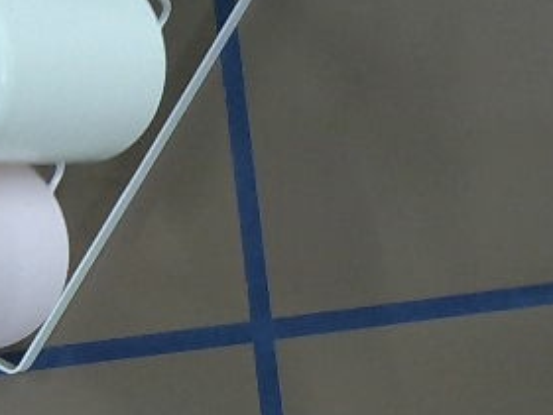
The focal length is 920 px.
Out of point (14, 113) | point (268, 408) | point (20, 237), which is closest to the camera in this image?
point (14, 113)

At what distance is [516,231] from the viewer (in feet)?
1.426

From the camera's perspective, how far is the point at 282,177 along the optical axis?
445 mm

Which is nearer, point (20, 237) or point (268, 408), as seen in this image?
point (20, 237)

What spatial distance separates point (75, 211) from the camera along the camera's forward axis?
448mm

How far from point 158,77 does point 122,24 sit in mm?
25

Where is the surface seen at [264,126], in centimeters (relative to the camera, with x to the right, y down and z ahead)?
(-0.6, -3.9, 44.9)

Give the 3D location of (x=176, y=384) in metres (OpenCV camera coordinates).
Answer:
(-0.048, 0.084, 0.435)

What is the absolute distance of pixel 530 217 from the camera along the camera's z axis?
435mm

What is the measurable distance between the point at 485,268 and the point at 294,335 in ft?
0.318

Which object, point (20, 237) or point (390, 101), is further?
point (390, 101)

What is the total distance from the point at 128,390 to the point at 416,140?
0.599 feet

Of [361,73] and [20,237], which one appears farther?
[361,73]

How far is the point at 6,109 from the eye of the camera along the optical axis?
11.47 inches

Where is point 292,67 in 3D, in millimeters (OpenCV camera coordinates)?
(8, -68, 452)

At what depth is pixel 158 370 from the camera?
0.436 meters

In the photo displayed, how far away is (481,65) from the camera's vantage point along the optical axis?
0.446 m

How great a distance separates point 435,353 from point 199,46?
0.188m

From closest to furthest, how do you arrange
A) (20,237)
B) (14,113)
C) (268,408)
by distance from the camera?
1. (14,113)
2. (20,237)
3. (268,408)

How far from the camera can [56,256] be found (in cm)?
34.7

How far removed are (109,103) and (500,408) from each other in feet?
0.759

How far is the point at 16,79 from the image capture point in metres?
0.292

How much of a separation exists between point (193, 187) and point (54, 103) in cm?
14.6
